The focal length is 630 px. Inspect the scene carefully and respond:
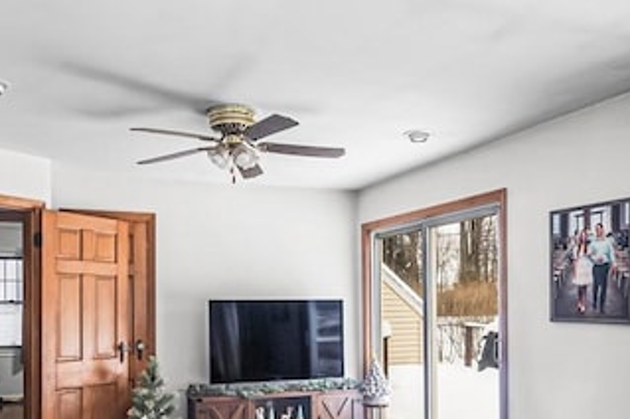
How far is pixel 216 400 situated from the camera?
4983 millimetres

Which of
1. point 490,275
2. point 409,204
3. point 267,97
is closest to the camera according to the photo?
point 267,97

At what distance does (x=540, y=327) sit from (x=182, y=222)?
10.2 ft

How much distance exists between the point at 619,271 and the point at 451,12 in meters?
1.79

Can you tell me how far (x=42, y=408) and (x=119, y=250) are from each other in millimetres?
1412

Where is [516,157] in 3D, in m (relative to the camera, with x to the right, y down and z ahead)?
(1.31, -0.32, 4.27)

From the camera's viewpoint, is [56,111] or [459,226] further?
[459,226]

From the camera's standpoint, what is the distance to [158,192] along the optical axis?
5.51m

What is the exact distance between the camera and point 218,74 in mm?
3098

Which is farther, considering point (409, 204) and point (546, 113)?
point (409, 204)

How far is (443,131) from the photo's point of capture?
4.21 m

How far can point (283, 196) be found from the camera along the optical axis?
6021 millimetres

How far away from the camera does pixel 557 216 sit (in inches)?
152

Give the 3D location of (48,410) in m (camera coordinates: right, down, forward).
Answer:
(-1.98, 1.49, 4.42)

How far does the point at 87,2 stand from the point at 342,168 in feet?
10.2

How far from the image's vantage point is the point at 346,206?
6276mm

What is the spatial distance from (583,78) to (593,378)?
64.2 inches

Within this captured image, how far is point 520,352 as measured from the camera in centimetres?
410

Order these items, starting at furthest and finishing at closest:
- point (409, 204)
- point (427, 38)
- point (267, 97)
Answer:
point (409, 204) > point (267, 97) > point (427, 38)

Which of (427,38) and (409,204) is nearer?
(427,38)

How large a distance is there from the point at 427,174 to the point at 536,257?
55.2 inches

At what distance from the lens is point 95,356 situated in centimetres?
482

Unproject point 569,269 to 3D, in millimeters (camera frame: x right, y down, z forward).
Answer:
(1492, 368, 3747)
